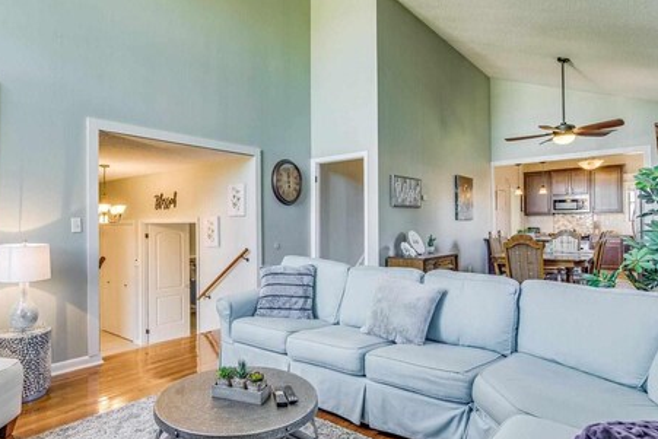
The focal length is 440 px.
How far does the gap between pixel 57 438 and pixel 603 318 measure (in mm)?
3071

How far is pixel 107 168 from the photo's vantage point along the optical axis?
20.2 feet

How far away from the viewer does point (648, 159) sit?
7.06 m

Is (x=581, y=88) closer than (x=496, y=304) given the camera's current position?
No

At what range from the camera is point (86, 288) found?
12.4 feet

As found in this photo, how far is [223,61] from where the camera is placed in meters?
5.05

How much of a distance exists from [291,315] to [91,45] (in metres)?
3.02

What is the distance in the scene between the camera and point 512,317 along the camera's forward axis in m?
2.73

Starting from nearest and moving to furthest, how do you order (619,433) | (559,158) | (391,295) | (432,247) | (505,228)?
1. (619,433)
2. (391,295)
3. (432,247)
4. (559,158)
5. (505,228)

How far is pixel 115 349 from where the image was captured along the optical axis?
4.88 meters

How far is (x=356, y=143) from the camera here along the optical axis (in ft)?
18.5

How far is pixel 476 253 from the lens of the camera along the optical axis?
8070 mm

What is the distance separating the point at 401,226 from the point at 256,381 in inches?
162

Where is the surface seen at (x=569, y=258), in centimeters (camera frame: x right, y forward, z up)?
(290, 570, -49)

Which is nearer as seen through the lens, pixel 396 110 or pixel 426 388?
pixel 426 388

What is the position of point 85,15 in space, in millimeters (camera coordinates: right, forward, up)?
(-2197, 3857, 1833)

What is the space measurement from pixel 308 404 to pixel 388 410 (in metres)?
0.81

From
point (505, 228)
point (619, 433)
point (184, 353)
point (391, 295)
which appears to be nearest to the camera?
point (619, 433)

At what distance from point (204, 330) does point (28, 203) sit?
116 inches

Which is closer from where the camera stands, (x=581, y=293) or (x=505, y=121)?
(x=581, y=293)

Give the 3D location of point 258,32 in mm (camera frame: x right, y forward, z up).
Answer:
(-880, 5475, 2281)

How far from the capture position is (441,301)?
117 inches

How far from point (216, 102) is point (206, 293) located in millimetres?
2494
